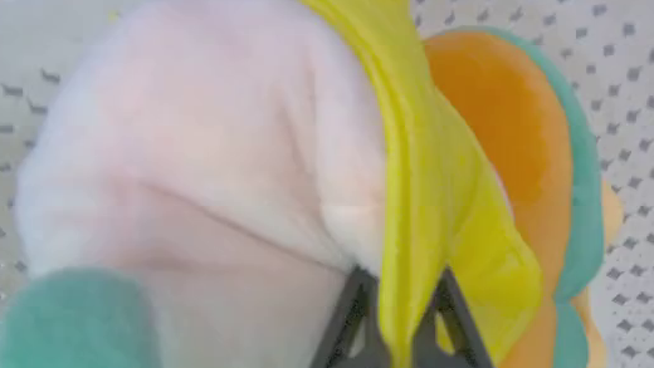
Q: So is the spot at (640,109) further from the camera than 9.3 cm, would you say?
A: yes
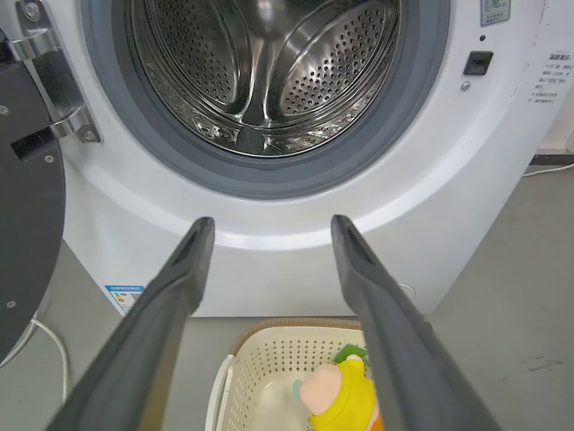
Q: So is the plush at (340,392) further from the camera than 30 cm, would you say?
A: yes
